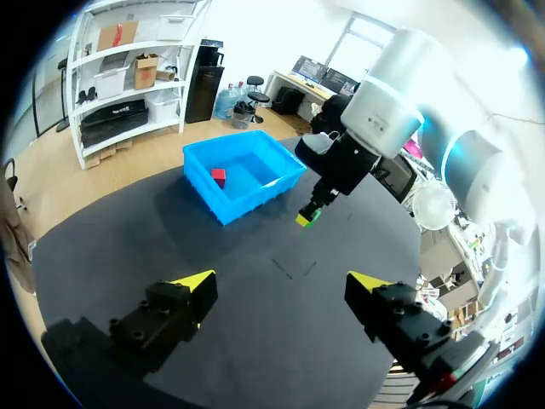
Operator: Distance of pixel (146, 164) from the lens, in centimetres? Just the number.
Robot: 112.3
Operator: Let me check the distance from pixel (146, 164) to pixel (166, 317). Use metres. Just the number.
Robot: 1.542
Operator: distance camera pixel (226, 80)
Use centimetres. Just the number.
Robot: 168.6
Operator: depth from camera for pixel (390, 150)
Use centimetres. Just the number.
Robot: 18.0
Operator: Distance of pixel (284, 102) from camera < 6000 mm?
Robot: Yes
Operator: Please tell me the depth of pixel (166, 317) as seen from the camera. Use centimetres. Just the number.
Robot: 5.0
